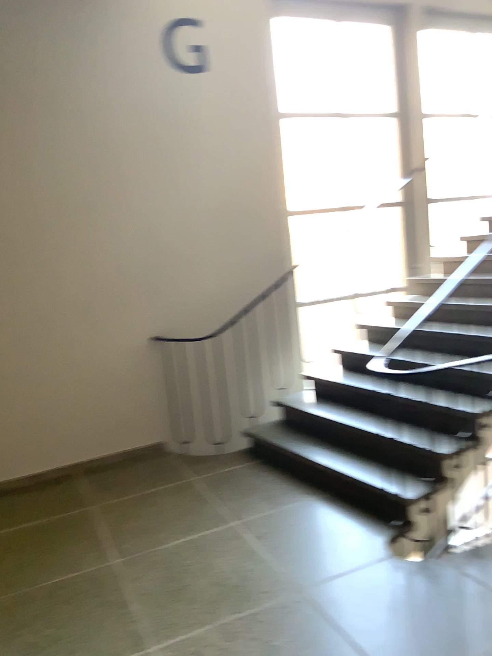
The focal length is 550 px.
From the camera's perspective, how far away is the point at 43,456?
158 inches

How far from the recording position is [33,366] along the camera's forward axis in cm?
391

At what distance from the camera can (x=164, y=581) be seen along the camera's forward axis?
259 centimetres

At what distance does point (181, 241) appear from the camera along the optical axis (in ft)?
14.2

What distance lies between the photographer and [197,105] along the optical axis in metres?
4.29

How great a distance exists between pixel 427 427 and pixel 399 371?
0.59m

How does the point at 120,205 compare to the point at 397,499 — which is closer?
the point at 397,499

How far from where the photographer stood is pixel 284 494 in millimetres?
3402

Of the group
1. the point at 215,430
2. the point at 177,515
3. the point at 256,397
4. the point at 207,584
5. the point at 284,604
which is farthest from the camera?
the point at 256,397

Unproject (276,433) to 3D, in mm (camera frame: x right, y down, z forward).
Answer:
(234, 841, 4285)

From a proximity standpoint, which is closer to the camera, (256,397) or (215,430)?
(215,430)

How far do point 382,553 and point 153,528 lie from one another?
127 cm

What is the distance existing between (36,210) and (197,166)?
128cm

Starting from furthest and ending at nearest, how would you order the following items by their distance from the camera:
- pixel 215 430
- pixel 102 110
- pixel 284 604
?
pixel 215 430, pixel 102 110, pixel 284 604

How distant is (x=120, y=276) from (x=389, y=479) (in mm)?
2407

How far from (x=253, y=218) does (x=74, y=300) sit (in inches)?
63.6

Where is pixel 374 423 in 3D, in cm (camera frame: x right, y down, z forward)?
(83, 64, 358)

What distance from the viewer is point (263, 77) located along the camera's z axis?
14.8ft

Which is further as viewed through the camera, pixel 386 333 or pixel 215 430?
pixel 386 333

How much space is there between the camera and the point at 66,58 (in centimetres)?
383

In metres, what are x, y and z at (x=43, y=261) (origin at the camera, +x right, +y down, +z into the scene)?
(-1.45, -0.46, 3.89)

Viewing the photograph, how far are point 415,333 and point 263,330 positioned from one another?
4.10 ft

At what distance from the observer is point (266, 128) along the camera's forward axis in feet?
15.0
